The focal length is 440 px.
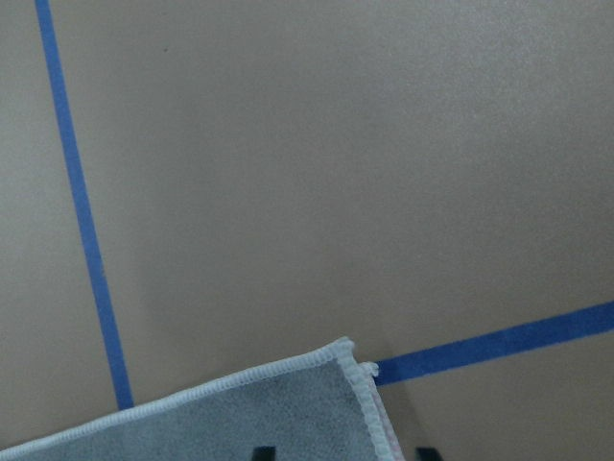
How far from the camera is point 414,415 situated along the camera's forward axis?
18.4 centimetres

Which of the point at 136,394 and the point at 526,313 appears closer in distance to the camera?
the point at 526,313

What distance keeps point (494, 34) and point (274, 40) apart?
0.335 feet

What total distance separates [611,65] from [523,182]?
56mm

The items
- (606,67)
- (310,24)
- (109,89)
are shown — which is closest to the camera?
(606,67)

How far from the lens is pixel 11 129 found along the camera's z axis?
0.273m

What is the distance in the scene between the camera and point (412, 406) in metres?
0.184

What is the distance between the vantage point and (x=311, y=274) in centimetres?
20.3

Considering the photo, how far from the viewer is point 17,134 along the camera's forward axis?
0.271 metres

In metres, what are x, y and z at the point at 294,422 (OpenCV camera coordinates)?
(-0.006, 0.086, 0.198)

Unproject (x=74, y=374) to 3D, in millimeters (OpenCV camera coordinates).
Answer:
(-127, 79, 240)

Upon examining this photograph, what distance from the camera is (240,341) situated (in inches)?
8.33

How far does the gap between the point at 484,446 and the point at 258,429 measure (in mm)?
97

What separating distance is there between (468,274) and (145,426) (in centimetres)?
17.4

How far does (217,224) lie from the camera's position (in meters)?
0.221

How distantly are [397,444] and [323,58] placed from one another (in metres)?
0.176

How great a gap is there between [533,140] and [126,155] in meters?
0.202

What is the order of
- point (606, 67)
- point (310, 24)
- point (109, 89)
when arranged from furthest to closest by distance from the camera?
point (109, 89) → point (310, 24) → point (606, 67)

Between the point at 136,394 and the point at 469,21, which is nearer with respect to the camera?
the point at 469,21

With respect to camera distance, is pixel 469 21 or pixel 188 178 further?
pixel 188 178

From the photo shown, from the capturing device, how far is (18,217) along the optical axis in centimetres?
26.4

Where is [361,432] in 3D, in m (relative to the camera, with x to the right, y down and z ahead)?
(0.023, 0.086, 0.187)

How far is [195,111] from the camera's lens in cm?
23.2
